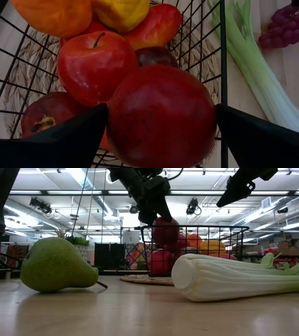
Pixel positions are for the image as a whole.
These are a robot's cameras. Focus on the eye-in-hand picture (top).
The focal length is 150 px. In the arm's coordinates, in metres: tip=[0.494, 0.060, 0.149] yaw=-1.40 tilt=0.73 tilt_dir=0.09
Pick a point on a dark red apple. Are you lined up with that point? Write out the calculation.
Dark red apple: pixel (160, 118)
Going straight down, the gripper lands at: (164, 111)
Error right in the picture ≈ -0.005 m
Error up in the picture ≈ -0.008 m
Picture right, in the arm's axes = (cos(yaw), sin(yaw)) = (cos(-1.40), sin(-1.40)) = (0.170, -0.985)
Picture up, in the arm's axes = (-sin(yaw), cos(yaw)) = (0.985, 0.170)
Move = error right · picture right + error up · picture up = -0.005 · (0.170, -0.985) + (-0.008) · (0.985, 0.170) = (-0.009, 0.004) m
Goal = tip + move = (0.494, 0.060) + (-0.009, 0.004) = (0.485, 0.064) m
Length of the move = √((-0.009)² + 0.004²) = 0.010 m
Lined up (within 0.02 m)? 0.010 < 0.02, so yes
